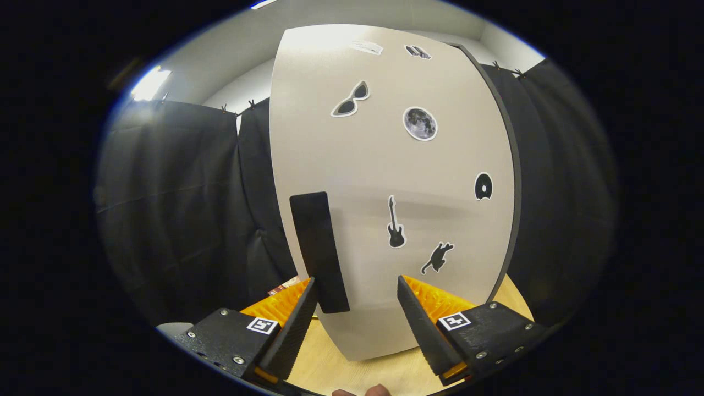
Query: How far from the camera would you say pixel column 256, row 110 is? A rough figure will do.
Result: 829 mm.
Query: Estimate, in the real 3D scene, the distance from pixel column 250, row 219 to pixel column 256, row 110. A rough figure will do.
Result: 764 mm.
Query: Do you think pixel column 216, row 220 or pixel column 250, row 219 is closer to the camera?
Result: Pixel column 216, row 220.
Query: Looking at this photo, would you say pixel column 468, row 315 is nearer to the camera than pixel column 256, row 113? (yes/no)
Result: Yes.
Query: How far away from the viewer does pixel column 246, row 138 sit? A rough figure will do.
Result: 864 mm.
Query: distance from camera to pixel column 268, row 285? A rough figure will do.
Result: 873 mm.
